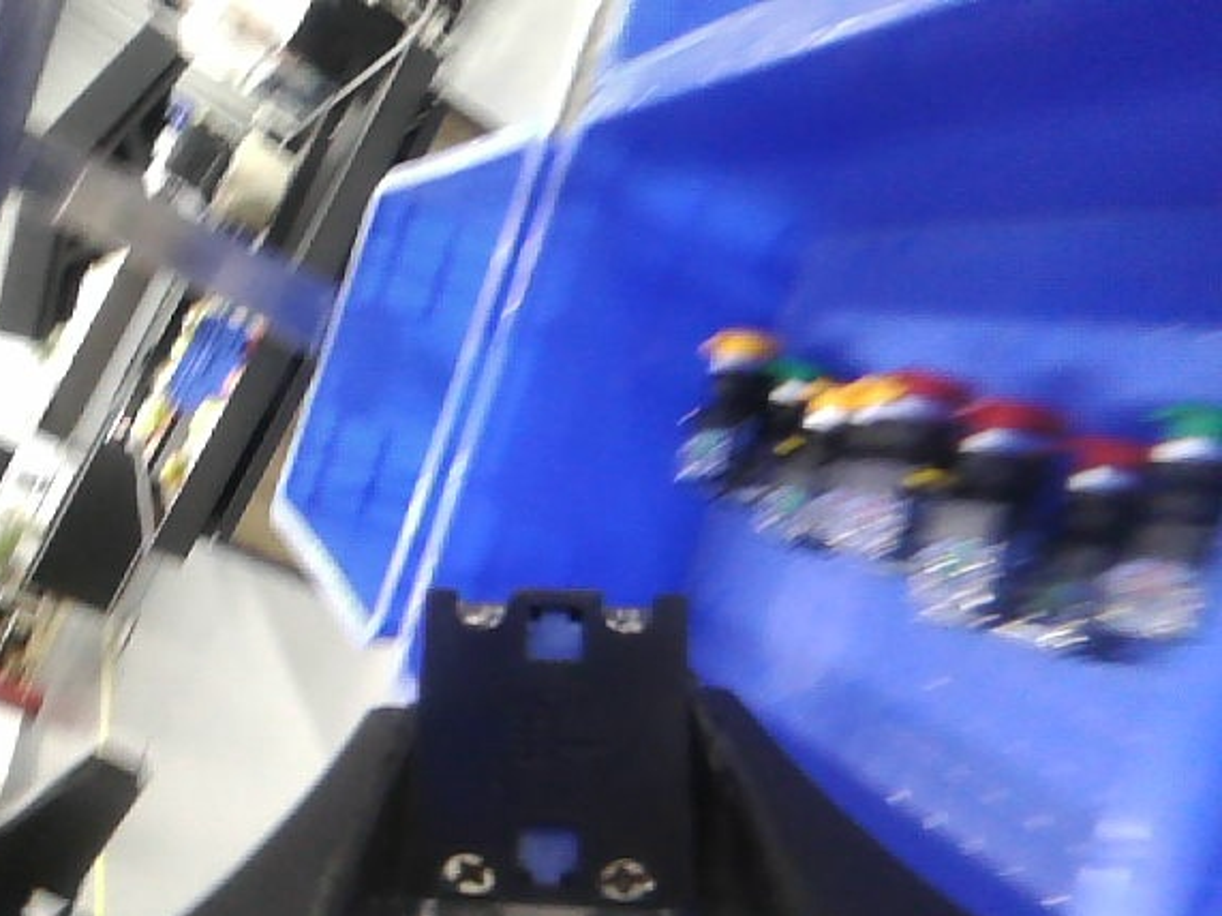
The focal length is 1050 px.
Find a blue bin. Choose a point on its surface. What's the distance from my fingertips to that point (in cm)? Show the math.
Where the fingertips would meet: pixel (557, 778), depth ≈ 11.7 cm
Blue bin: pixel (431, 272), depth ≈ 100.3 cm
Forward = object depth - fingertip depth = 100.3 - 11.7 = 88.6 cm
Right of the fingertips ≈ -9.8 cm
Down from the fingertips ≈ -23.8 cm
Straight-line distance = √(forward² + right² + down²) = √(88.6² + (-9.8)² + (-23.8)²) = 92.3 cm
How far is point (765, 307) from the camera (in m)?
0.610
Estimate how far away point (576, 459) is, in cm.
58.7
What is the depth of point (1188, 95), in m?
0.317
